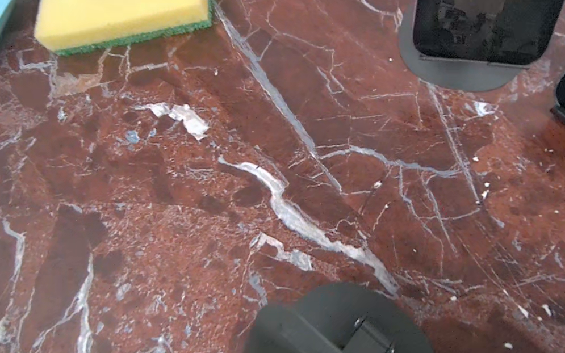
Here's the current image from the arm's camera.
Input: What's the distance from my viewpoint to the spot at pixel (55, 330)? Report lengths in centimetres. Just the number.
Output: 22.5
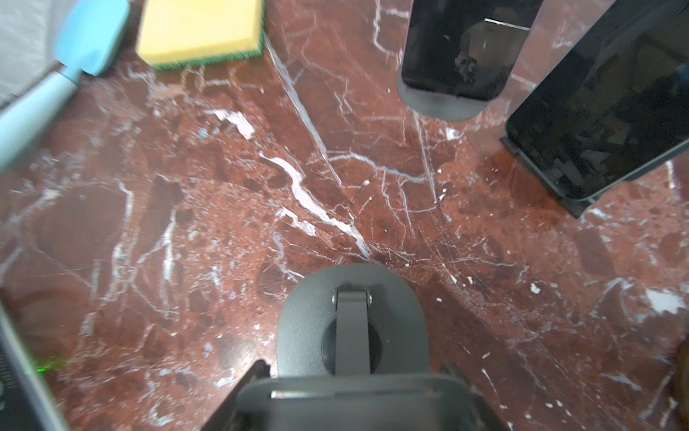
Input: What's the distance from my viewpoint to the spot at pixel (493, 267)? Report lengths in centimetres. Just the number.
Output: 19.0
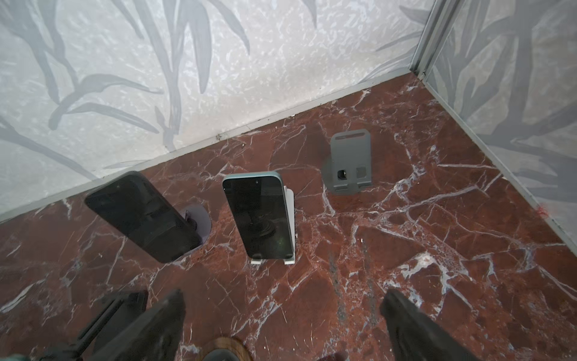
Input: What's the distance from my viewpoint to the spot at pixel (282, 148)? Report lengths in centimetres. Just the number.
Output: 41.7
